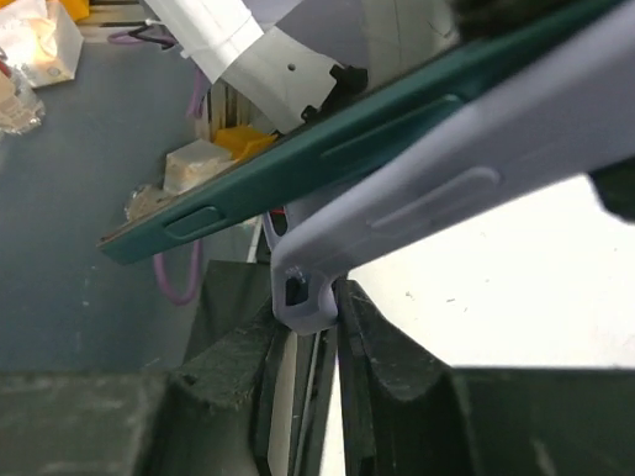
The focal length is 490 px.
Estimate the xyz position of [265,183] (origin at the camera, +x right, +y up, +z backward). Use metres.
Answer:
(-0.010, 0.011, -0.097)

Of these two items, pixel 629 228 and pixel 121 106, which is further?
pixel 121 106

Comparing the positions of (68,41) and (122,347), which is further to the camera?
(68,41)

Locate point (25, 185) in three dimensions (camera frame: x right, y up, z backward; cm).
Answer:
(-39.4, 7.1, -65.7)

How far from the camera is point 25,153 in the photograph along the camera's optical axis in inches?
26.94

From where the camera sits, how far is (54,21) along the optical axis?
2.281ft

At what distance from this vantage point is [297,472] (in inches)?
17.18

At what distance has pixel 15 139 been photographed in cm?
70.1

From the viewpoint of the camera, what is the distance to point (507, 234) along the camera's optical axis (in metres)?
0.499

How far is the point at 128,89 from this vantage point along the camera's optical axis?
0.703 metres

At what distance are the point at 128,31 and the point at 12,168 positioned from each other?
0.861ft

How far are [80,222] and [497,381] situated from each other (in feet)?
2.148

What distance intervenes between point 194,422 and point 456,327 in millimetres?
455

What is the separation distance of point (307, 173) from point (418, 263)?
425mm

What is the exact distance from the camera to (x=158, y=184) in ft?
2.016

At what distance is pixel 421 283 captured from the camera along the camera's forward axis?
0.493 m

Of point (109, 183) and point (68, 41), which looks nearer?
point (109, 183)
